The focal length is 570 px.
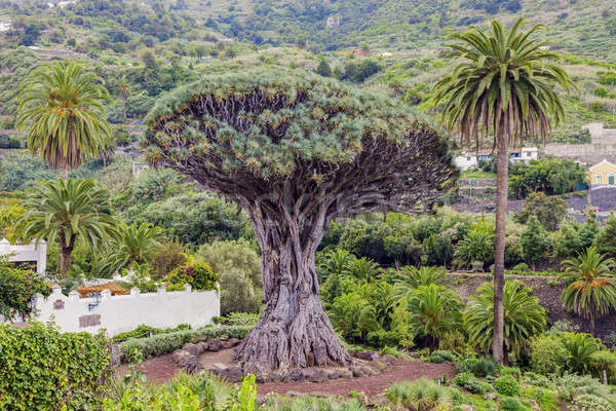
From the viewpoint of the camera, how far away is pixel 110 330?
81.8 feet

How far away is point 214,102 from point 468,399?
1314 centimetres

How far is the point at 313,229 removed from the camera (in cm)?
2180

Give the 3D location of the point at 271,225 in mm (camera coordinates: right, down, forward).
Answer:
(-1383, 760, 21641)

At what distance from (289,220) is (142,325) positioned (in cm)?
981

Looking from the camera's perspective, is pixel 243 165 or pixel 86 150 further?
pixel 86 150

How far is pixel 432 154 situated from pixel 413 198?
7.27ft

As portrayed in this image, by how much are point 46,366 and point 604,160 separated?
69195 mm

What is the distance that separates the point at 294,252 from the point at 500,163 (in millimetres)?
9188

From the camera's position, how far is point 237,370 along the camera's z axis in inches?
765

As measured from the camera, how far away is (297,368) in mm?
19812

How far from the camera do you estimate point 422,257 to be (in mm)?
50531

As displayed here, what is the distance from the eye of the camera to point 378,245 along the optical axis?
2106 inches

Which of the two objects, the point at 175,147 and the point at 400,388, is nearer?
the point at 400,388

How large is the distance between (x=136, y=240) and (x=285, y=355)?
692 inches

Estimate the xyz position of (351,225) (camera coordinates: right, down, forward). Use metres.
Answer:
(4.36, 2.00, 57.00)

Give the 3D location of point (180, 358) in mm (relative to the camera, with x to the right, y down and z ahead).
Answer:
(-4845, 5779, 21609)

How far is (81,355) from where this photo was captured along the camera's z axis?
35.2 ft

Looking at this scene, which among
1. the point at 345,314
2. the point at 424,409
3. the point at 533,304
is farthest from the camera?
the point at 345,314

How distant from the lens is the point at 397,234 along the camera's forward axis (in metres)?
52.7

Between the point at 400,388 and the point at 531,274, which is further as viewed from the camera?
the point at 531,274

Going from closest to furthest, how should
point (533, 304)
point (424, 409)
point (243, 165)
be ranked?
1. point (424, 409)
2. point (243, 165)
3. point (533, 304)

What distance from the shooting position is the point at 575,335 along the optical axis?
27.5 meters
